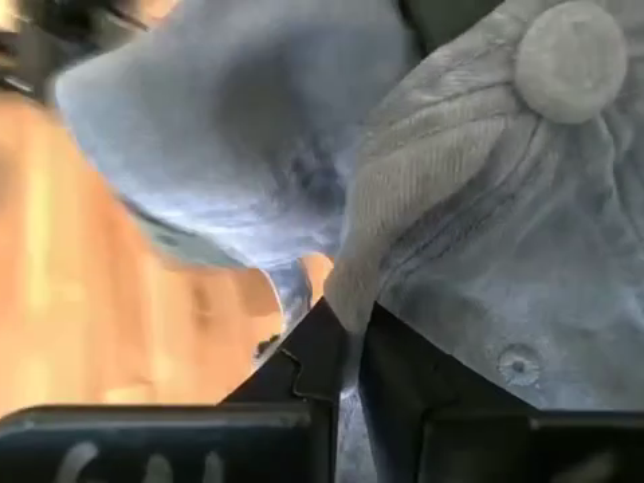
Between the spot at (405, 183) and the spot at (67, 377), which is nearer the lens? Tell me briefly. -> Going with the spot at (405, 183).
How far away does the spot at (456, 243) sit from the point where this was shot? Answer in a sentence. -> That's 105 mm.
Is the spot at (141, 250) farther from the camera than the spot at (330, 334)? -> yes
